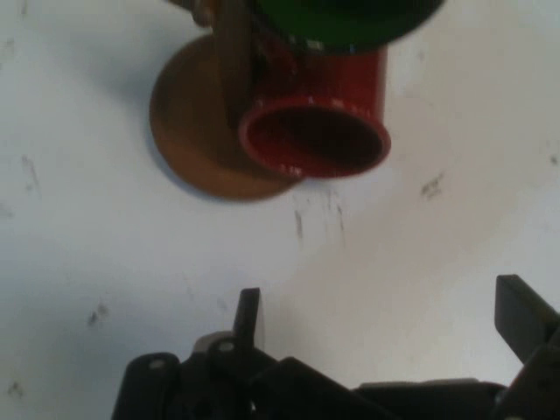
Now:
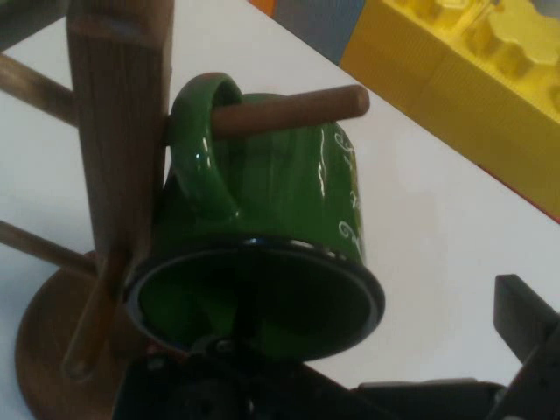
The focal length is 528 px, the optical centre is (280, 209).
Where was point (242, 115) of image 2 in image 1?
out of view
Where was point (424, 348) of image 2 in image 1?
[520, 126]
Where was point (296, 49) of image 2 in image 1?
out of view
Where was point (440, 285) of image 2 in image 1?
[538, 66]
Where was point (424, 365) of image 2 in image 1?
[520, 140]
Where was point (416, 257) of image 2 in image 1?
[513, 41]
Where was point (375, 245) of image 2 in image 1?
[469, 33]
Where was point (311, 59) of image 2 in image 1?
out of view
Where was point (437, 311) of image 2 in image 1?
[534, 91]
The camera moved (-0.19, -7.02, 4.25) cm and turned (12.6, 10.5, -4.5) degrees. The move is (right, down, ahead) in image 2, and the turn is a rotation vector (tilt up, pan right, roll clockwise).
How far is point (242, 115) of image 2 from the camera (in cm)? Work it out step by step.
Same point in image 1: out of view, so can't triangulate
Estimated depth ≈ 15.0 cm
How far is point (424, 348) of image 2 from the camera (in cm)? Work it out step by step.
Same point in image 1: (520, 126)
Lens distortion: small
Without the rotation = (520, 126) rotated by (-12.6, -10.5, 4.5) degrees = (411, 259)
Parallax in y = 259 - 348 = -89 px
Pixels from centre = 259 - 209 = 50 px
Depth = (focal length · move down - pixels from centre · move ahead) / parallax = (528 · (-7.02) - 50 · 4.25) / (-89) = (-3706.56 - 212.5) / (-89) = -3919.06 / (-89) = 44.0 cm
